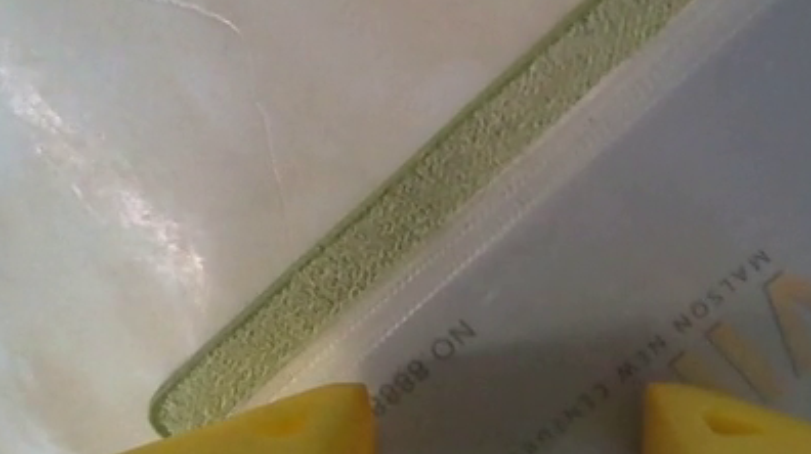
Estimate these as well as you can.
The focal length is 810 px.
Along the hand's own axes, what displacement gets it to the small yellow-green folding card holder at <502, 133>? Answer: Left by 0.1 centimetres; up by 3.1 centimetres; forward by 1.3 centimetres
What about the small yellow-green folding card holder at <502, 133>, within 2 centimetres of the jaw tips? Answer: No
